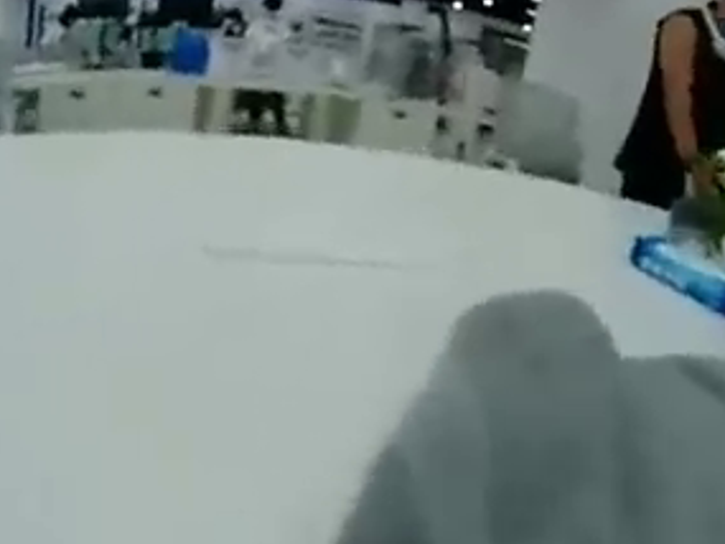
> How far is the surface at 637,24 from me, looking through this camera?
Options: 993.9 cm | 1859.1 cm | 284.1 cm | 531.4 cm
284.1 cm
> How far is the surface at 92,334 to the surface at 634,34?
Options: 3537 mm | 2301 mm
3537 mm
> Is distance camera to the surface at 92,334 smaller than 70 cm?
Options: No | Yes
Yes
